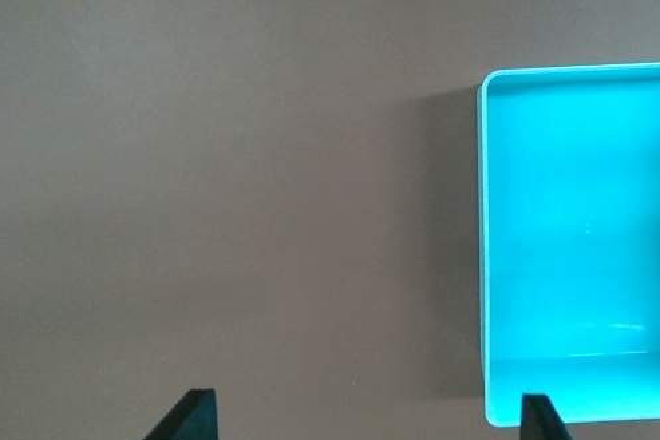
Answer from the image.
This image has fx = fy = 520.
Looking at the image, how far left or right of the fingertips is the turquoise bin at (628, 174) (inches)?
right 9.3 inches
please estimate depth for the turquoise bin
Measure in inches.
20.5 inches
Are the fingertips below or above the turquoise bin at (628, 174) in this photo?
below
